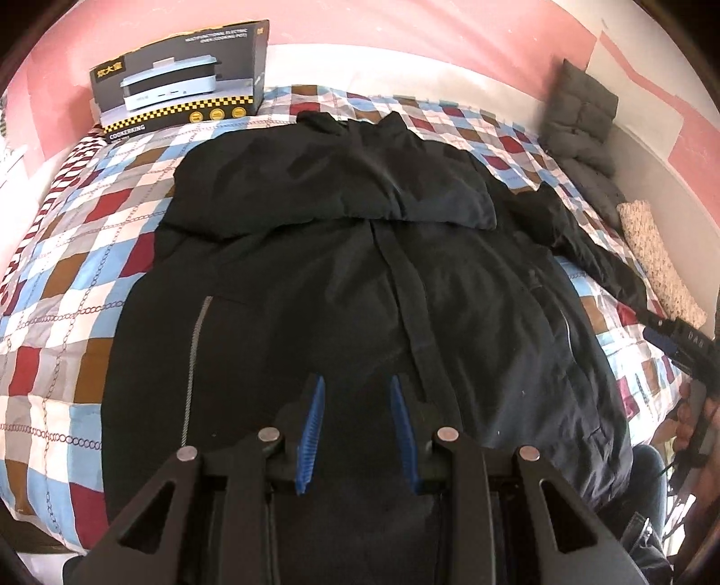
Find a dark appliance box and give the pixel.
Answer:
(180, 77)

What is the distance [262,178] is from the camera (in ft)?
0.89

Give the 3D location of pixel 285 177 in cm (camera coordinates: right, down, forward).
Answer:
(-8.0, -14.7, 27.7)

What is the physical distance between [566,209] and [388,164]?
361 millimetres

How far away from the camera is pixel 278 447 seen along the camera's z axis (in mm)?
70

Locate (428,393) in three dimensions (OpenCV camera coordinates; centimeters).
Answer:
(4.9, 5.6, 17.6)

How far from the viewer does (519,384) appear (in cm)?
19.0

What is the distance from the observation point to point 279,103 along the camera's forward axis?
51.8 cm

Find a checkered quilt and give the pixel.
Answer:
[68, 279]

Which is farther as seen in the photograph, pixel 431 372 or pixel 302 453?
pixel 431 372

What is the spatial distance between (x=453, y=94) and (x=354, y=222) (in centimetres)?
77.6

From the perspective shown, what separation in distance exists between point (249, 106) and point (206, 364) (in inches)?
22.96

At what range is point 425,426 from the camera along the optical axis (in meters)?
0.08

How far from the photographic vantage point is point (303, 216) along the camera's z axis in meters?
0.25

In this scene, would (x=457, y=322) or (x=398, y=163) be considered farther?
(x=398, y=163)

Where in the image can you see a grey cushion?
(581, 113)

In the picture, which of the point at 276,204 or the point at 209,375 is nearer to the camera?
the point at 209,375

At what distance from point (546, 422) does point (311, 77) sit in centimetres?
89.5

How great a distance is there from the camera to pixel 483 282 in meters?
0.25

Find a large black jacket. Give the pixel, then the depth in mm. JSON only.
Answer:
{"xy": [360, 270], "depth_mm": 235}

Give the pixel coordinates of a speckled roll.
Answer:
(657, 261)

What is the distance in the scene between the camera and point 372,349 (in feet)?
0.63
